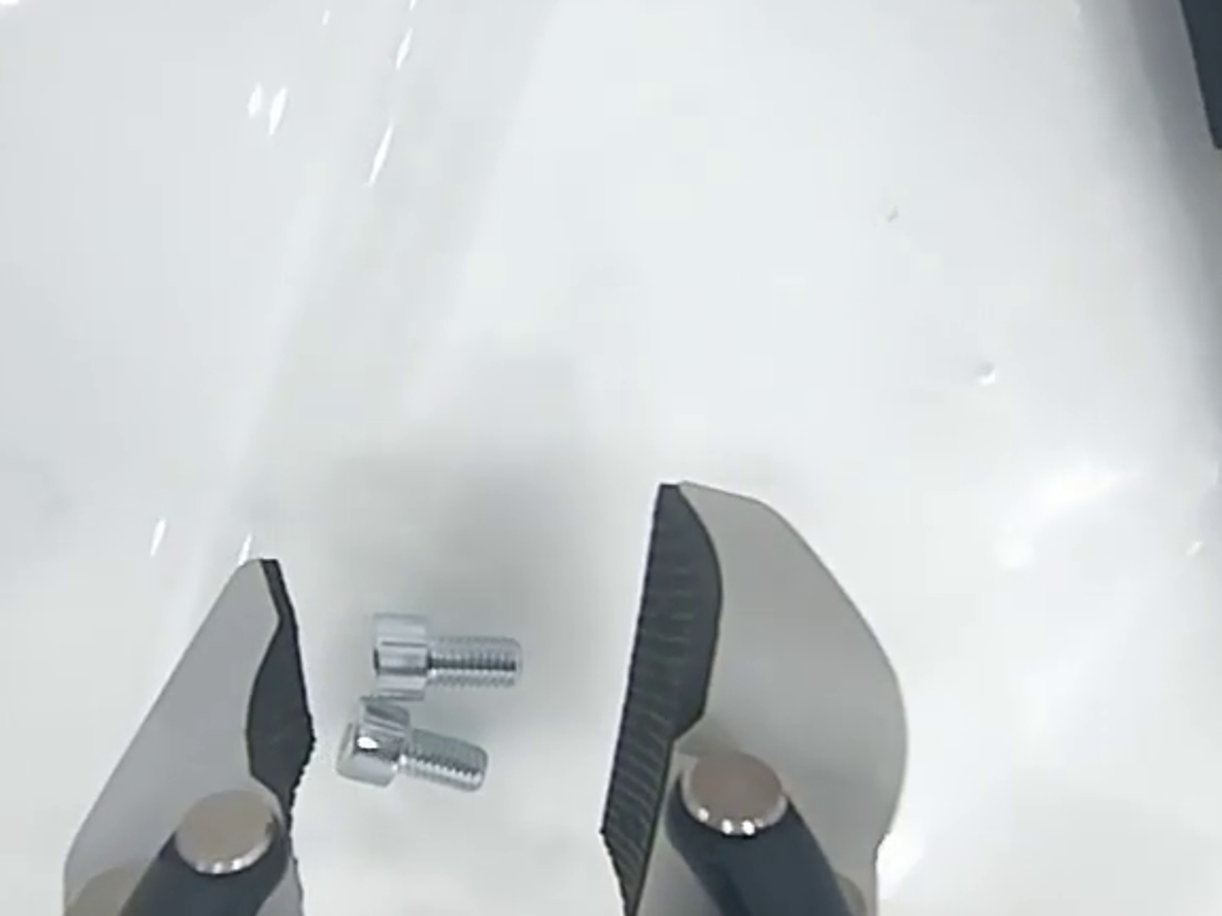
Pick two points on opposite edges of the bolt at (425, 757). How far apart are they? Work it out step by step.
True size ~ 2.2 cm
Endpoints: (349, 732), (482, 776)
Apparent size = sqrt((482 - 349)**2 + (776 - 732)**2) = 140 px
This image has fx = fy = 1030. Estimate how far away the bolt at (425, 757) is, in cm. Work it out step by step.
Distance from the camera = focal length * true size / apparent size = 1030 * 2.2 / 140 = 16.2 cm
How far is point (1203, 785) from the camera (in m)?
0.154
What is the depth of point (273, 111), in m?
0.133
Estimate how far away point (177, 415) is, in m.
0.147
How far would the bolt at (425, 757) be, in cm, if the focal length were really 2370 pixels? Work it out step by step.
Distance from the camera = focal length * true size / apparent size = 2370 * 2.2 / 140 = 37.2 cm
